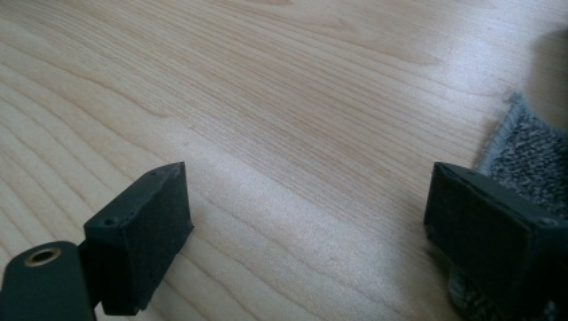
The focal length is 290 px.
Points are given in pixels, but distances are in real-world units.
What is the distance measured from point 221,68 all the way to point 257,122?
0.117ft

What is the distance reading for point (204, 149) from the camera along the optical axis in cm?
11.4

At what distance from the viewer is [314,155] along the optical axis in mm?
112

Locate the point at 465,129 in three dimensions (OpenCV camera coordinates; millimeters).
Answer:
(75, -13, 118)

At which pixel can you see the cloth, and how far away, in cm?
(528, 151), 10.5 cm

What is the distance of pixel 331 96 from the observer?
127 millimetres

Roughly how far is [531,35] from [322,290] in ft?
0.535

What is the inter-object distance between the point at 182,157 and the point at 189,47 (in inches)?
2.46

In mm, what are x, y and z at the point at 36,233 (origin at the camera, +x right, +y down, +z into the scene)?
(-84, 25, 98)

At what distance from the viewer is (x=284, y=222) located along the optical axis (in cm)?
10.0

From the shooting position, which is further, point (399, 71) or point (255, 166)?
point (399, 71)

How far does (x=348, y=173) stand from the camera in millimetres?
109

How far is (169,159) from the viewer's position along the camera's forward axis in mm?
112

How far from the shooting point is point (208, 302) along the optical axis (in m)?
0.088

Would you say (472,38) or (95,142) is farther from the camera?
(472,38)

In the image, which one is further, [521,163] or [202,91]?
[202,91]

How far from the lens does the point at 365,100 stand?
0.411ft

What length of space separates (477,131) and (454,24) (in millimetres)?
68
